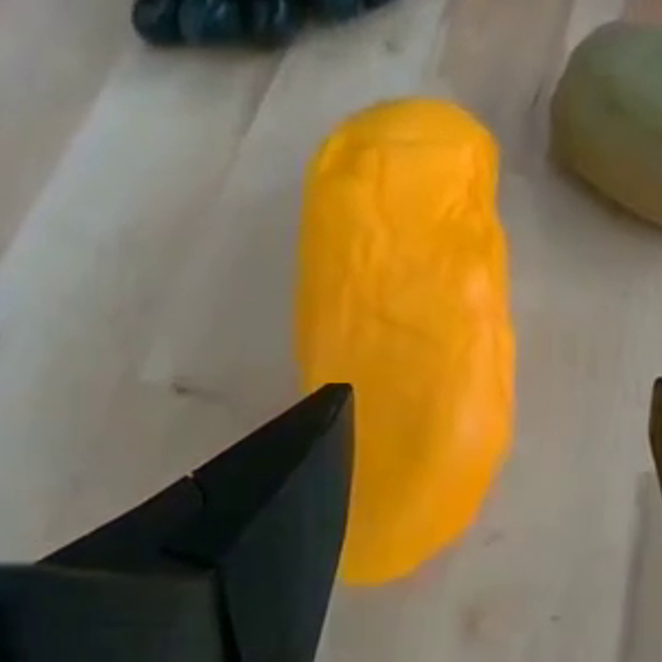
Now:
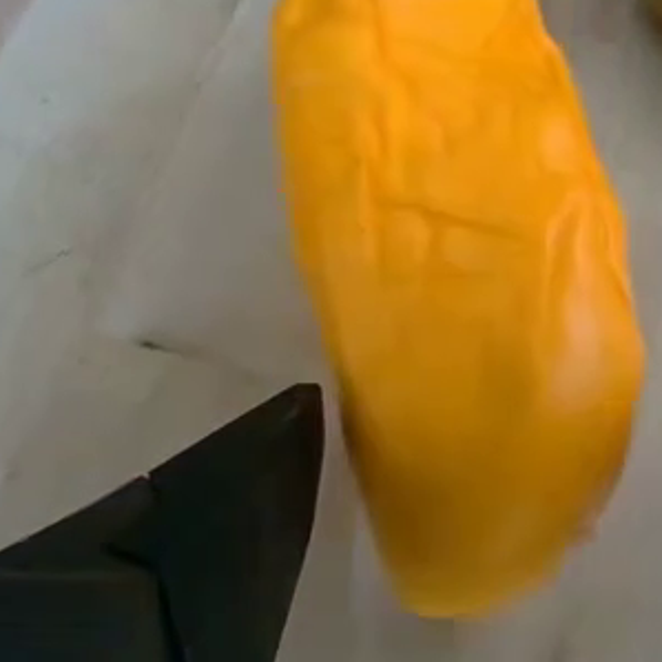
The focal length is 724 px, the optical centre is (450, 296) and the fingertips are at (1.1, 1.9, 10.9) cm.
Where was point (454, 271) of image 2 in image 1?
[396, 361]
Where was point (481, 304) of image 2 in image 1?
[409, 387]
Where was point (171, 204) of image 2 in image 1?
[196, 286]
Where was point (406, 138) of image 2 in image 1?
[381, 265]
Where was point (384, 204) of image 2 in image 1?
[358, 307]
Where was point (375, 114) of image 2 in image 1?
[364, 244]
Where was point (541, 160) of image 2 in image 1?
[464, 297]
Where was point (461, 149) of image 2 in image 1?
[415, 279]
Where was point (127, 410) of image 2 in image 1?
[161, 437]
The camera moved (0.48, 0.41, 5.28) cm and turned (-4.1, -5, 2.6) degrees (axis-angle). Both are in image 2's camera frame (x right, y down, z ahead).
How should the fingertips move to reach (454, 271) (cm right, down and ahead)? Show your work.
Same point in image 1: (396, 361)
Lens distortion: too large to triangulate
Depth ≈ 9.2 cm
Right of the camera = (x - centre x) · depth / focal length = (454 - 450) · 9.2 / 724 = 0.1 cm
Down from the camera = (y - centre y) · depth / focal length = (271 - 296) · 9.2 / 724 = -0.3 cm
From the fingertips = (right, down, depth) - fingertips = (0.1, -0.3, 9.2) - (1.1, 1.9, 10.9) = (-1.0, -2.2, -1.7) cm
Would the fingertips close on that exact spot? no
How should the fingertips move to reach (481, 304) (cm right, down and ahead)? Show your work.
Same point in image 1: (409, 387)
Lens distortion: too large to triangulate
Depth ≈ 9.1 cm
Right of the camera = (x - centre x) · depth / focal length = (481 - 450) · 9.1 / 724 = 0.4 cm
Down from the camera = (y - centre y) · depth / focal length = (304 - 296) · 9.1 / 724 = 0.1 cm
From the fingertips = (right, down, depth) - fingertips = (0.4, 0.1, 9.1) - (1.1, 1.9, 10.9) = (-0.7, -1.8, -1.8) cm
Would the fingertips close on that exact spot? no
